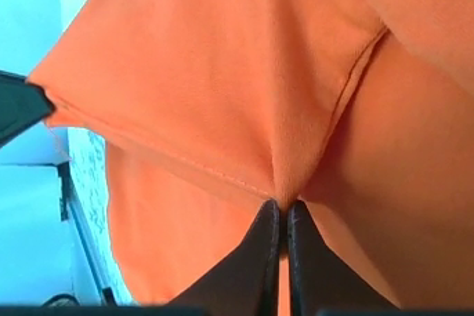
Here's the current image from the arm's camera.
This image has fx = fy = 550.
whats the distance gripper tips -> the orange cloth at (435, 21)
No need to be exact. 0.07 m.
